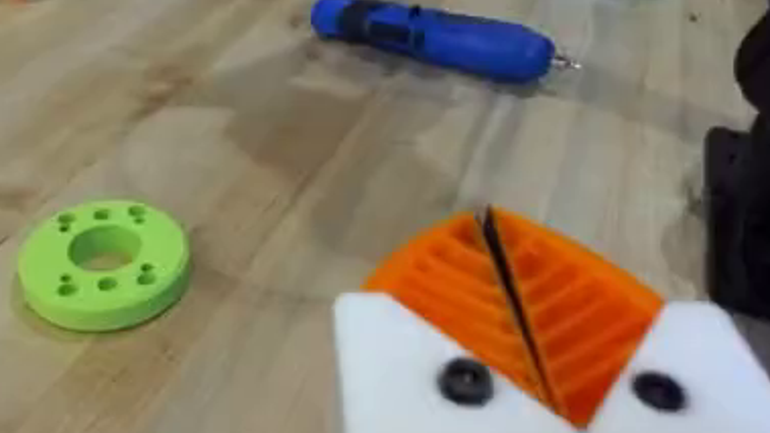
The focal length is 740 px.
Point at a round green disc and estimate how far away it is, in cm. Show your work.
Position in the image: (104, 255)
Edges: (19, 266), (187, 266)
Size in the image = 187 - 19 = 168 px
True size ≈ 8.5 cm
Distance = focal length · true size / size in the image = 740 · 8.5 / 168 = 37.4 cm
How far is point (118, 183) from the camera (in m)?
0.469
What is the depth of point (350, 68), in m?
0.616
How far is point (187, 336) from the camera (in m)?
0.372
